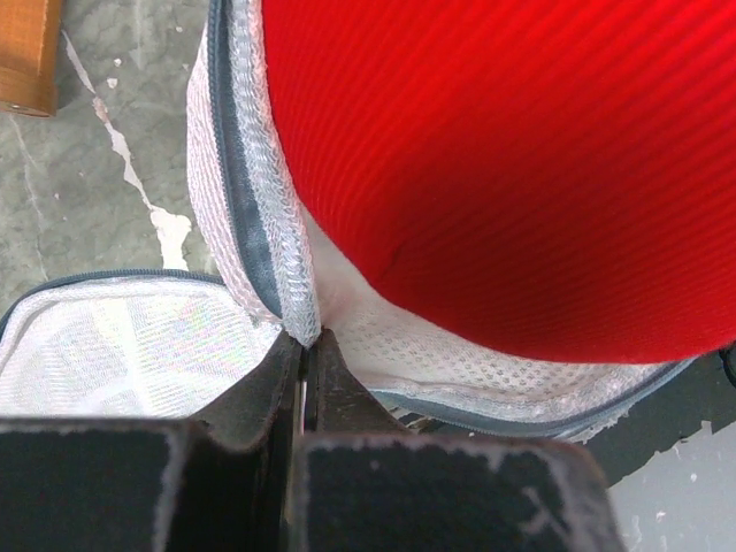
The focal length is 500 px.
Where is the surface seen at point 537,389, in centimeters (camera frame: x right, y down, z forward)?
(5.3, 3.6, 16.0)

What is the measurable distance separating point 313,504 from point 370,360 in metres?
0.129

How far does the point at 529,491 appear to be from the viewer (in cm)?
3.2

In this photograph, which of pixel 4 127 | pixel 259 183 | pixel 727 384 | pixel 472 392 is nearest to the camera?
pixel 259 183

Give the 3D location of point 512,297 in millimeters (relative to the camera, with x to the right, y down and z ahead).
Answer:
(25, 4, 88)

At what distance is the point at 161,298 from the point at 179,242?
29 mm

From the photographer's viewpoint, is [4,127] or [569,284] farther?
[4,127]

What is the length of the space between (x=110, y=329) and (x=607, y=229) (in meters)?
0.192

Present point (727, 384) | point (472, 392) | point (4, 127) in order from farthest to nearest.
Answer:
point (727, 384), point (4, 127), point (472, 392)

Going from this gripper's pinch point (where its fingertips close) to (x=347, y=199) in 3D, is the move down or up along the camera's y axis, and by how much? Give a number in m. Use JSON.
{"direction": "up", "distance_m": 0.032}

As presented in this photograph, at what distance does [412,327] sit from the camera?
0.511ft

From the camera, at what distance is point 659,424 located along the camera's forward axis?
318mm

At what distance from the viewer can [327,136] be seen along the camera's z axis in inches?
3.37

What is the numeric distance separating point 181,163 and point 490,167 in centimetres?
17.5

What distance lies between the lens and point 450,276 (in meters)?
0.090

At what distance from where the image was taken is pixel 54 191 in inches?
7.76

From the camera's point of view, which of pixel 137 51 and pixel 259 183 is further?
pixel 137 51

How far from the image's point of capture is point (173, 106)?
0.207 metres

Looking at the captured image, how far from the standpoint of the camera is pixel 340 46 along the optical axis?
0.074m

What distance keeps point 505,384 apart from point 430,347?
0.088ft

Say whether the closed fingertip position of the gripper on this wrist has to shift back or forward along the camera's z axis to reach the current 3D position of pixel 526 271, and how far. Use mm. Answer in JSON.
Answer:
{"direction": "back", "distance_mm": 66}

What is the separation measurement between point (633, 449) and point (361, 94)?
31.9cm

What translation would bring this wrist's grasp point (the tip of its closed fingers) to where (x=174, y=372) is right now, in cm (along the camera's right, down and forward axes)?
(-6.4, 2.1, 5.2)

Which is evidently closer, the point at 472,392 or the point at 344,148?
the point at 344,148

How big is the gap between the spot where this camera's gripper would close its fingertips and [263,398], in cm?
6.0

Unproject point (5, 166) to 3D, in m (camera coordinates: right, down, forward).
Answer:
(-0.147, -0.045, 0.190)

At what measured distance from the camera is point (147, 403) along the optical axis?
0.654 ft
